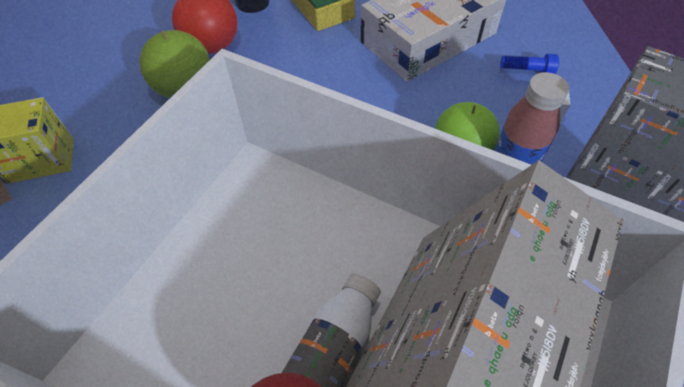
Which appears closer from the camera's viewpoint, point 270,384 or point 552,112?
point 270,384

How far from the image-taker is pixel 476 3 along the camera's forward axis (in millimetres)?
569

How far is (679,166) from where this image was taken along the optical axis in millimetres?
346

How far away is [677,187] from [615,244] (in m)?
0.124

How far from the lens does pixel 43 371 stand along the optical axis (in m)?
0.381

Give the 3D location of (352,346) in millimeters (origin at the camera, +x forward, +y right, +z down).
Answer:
(359, 8, 115)

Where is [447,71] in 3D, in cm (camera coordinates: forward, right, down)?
(58.5, 12.9, -15.0)

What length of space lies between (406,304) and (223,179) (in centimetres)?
24.5

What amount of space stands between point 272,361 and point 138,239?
0.522 feet

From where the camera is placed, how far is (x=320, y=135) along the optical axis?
0.443 m

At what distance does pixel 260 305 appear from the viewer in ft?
1.367

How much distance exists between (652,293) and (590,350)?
8.1cm

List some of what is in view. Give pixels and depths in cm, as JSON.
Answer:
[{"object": "box", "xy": [32, 141], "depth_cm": 46.3}, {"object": "bolt", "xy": [531, 63], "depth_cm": 56.4}, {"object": "bottle", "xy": [336, 334], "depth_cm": 35.6}]

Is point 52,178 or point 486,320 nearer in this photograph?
point 486,320

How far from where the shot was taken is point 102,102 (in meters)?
0.565

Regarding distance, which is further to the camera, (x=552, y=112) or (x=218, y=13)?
(x=218, y=13)

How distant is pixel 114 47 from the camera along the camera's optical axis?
2.040 feet

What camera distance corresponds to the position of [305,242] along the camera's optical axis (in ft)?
1.479
